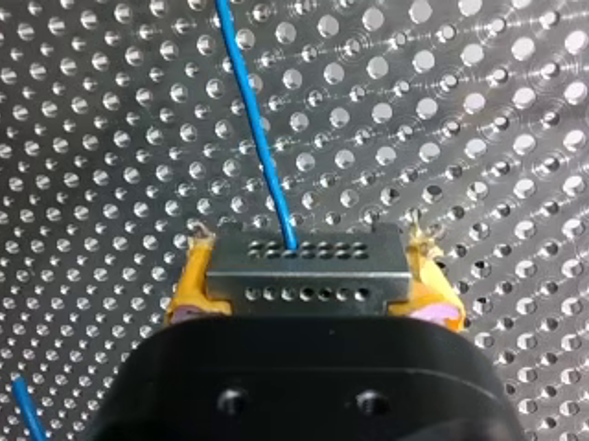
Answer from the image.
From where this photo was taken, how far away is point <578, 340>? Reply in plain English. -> Measured from the camera, point <578, 340> is 26.4 cm away.
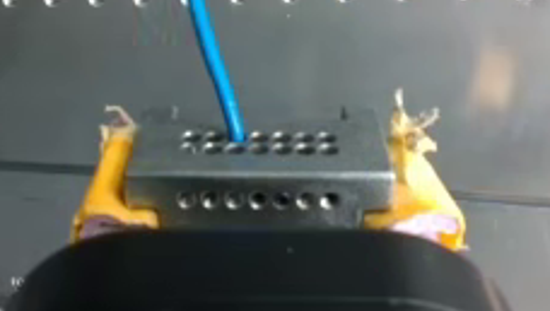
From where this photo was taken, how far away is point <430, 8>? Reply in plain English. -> Measured from the camera, point <430, 8> is 23.9 cm away.
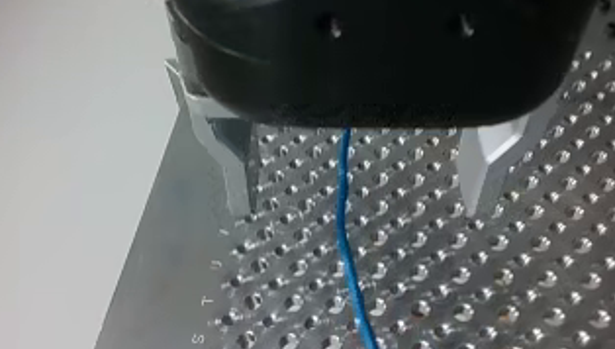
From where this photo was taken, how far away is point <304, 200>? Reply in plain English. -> Measured from the camera, point <304, 200> is 33.0 cm away.
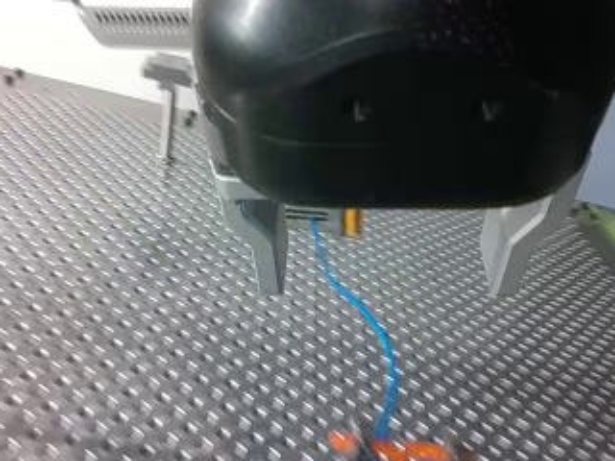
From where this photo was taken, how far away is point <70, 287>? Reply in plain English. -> Measured from the camera, point <70, 287> is 44.0 cm away.
